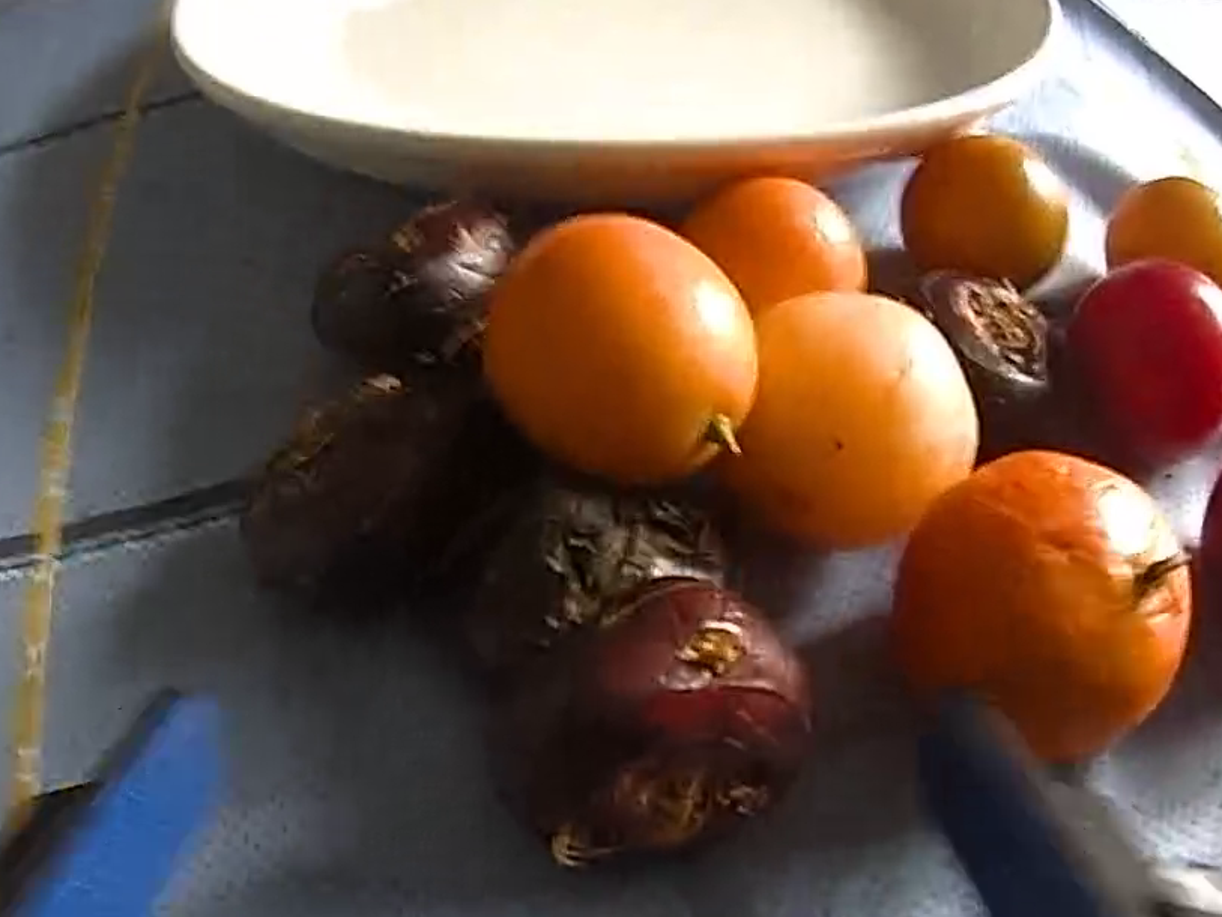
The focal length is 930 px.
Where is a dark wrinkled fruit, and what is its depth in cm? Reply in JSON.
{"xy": [666, 723], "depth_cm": 10.0}
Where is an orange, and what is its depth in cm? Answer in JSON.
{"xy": [1042, 582], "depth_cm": 10.3}
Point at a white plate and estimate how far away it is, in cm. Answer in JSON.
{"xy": [541, 18], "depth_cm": 26.8}
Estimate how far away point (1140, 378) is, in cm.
14.2
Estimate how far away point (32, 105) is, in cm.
27.7
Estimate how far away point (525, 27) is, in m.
0.26
